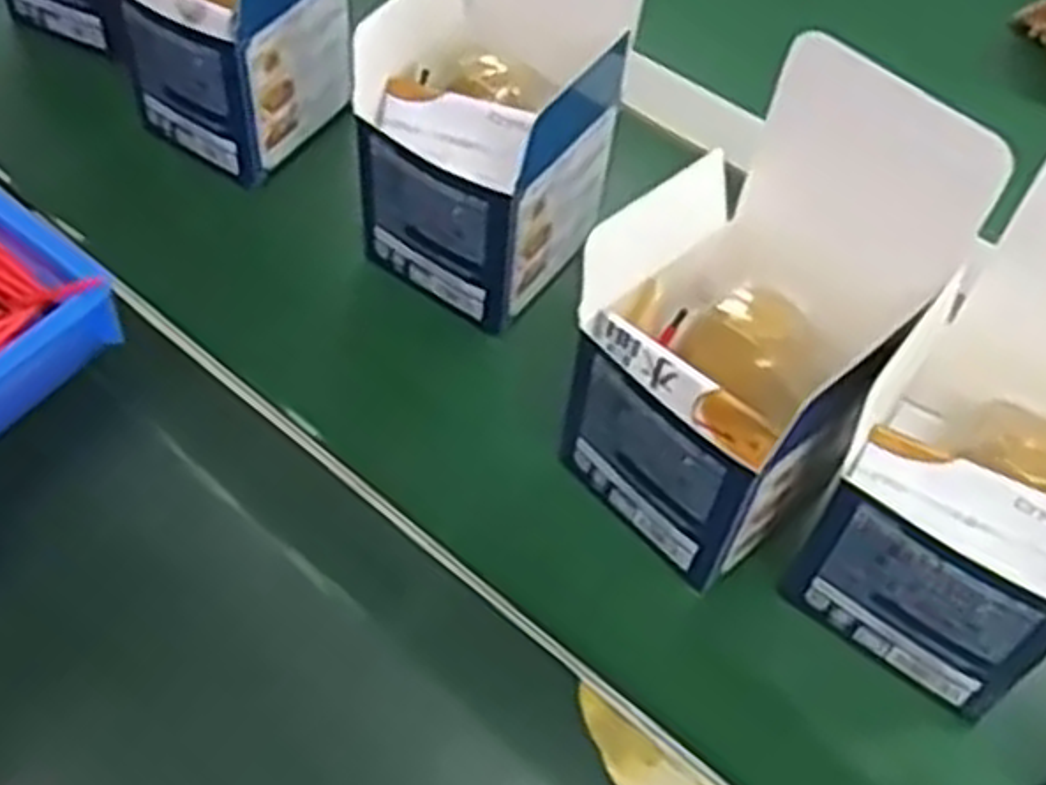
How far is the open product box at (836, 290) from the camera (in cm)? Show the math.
Edges: (889, 70), (613, 510)
True span ≈ 18.8 cm
Apparent span = √((889 - 613)² + (510 - 70)²) = 519 px
Focal length ≈ 1170 px
Distance = focal length × true span / apparent span = 1170 × 18.8 / 519 = 42.4 cm
